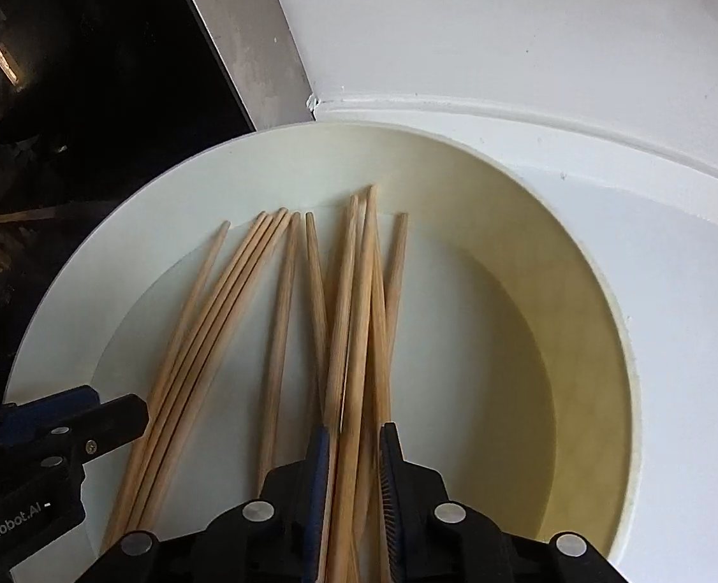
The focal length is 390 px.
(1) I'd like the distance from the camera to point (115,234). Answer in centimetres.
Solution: 20 centimetres.
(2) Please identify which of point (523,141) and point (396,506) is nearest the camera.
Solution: Point (396,506).
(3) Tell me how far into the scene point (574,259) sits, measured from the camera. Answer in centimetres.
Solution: 12 centimetres.
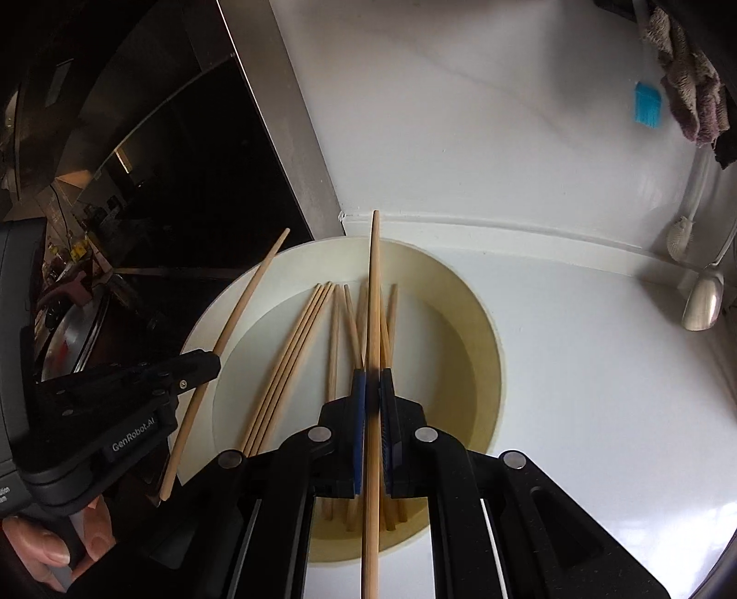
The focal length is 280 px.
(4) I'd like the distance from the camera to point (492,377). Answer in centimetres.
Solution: 18 centimetres.
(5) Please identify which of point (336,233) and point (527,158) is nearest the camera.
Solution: Point (527,158).
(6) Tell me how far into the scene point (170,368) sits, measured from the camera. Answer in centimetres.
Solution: 13 centimetres.
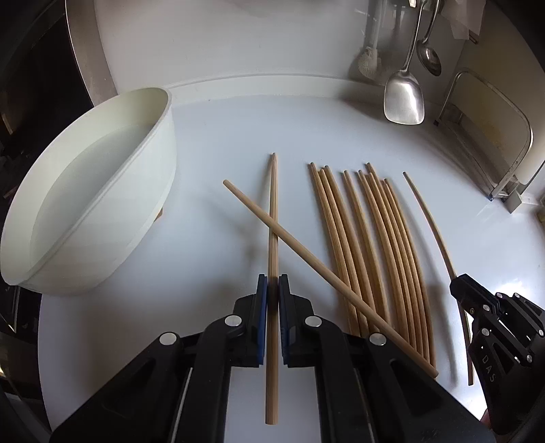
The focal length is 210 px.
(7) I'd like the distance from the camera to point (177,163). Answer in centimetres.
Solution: 22 centimetres.
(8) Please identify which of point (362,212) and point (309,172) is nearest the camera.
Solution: Point (362,212).
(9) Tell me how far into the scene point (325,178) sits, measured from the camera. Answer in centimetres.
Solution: 21 centimetres.
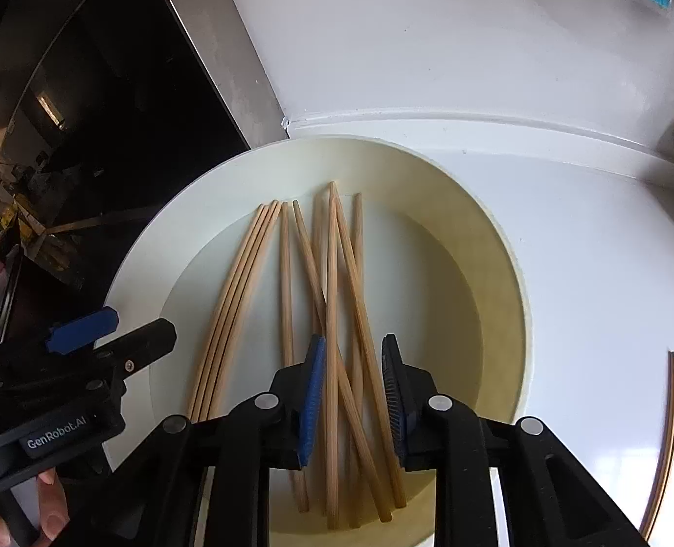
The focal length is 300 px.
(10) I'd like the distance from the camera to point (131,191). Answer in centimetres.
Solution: 34 centimetres.
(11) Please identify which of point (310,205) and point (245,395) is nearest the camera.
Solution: Point (245,395).
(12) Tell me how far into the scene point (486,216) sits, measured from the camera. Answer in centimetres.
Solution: 14 centimetres.
